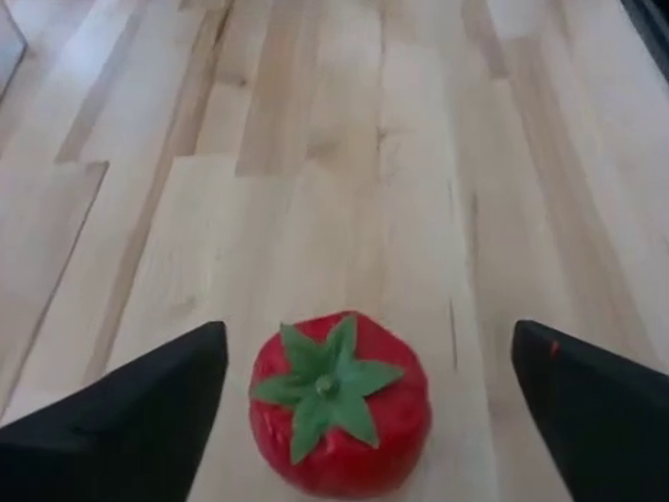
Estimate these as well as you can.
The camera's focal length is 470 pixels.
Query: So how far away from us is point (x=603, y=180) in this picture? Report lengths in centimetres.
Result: 25.7 cm
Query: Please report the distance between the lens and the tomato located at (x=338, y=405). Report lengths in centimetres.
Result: 14.2 cm
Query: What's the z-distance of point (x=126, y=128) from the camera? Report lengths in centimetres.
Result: 32.5 cm
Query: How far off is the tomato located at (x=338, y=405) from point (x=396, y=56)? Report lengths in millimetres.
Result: 278 mm
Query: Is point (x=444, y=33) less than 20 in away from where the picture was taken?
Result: yes
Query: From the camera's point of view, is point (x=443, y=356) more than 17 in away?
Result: no
